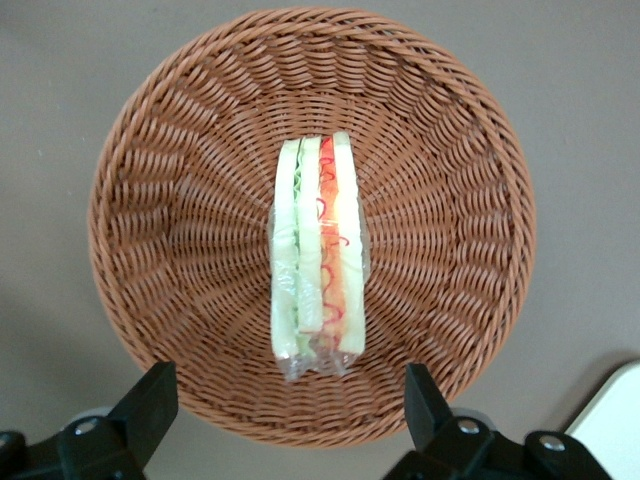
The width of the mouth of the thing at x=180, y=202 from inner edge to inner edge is 27.2 cm.
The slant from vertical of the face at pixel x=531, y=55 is 90°.
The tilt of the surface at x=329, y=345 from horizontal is 12°.
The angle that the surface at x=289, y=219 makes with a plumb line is 47°.
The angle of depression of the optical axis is 81°.
